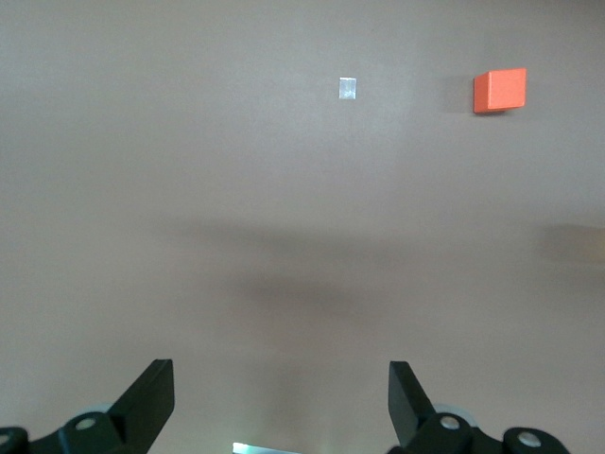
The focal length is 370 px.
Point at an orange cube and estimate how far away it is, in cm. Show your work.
Pixel: (501, 87)
Edge pixels: (498, 70), (501, 111)
Apparent size = sqrt((501 - 498)^2 + (111 - 70)^2) = 41 px
Actual size: about 5.3 cm
Depth = focal length * actual size / apparent size = 370 * 5.3 / 41 = 47.8 cm
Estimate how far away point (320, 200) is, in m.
0.58
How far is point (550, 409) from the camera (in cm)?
64.3
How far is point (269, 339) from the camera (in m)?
0.64
